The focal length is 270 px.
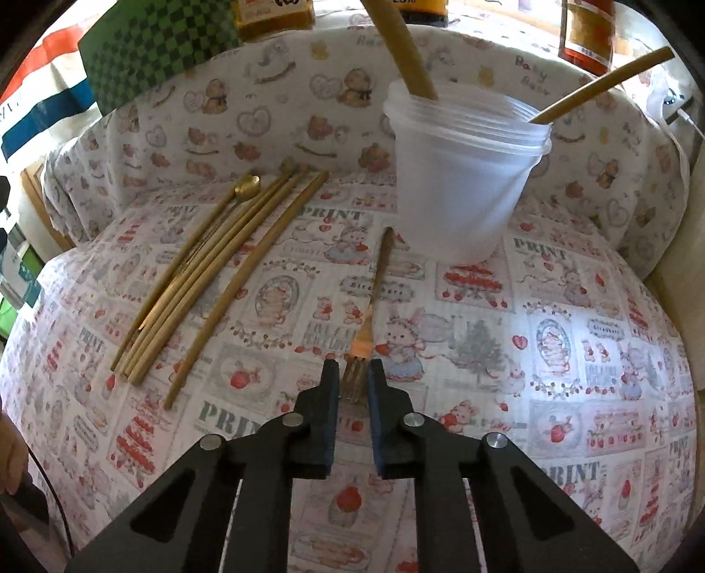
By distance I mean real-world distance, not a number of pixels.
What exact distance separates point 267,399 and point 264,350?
2.8 cm

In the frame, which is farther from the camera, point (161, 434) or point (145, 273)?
point (145, 273)

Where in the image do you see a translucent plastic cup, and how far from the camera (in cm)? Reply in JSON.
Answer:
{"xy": [463, 176], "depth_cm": 11.3}

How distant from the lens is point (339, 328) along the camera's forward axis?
0.149 m

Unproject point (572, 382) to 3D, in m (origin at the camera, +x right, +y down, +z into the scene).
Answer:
(0.131, 0.051, 0.115)

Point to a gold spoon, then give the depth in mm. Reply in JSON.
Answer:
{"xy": [247, 186], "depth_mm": 228}

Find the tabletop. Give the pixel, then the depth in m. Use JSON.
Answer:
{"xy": [550, 352], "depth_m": 0.128}

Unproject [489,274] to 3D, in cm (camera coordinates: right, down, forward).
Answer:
(9.2, -1.6, 16.5)

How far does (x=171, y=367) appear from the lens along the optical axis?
0.448ft

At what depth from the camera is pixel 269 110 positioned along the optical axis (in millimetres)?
194

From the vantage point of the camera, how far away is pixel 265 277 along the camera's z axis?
174 mm

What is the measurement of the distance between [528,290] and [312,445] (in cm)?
16.4

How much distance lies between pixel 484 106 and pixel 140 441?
307 mm

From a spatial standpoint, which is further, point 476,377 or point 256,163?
point 256,163

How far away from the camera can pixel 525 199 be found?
0.217 m

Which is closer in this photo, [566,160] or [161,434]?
[161,434]

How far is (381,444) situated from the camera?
71 millimetres

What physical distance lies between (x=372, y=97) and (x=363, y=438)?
23.8 centimetres

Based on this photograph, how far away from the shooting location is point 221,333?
5.92 inches

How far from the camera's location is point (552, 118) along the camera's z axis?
0.086m
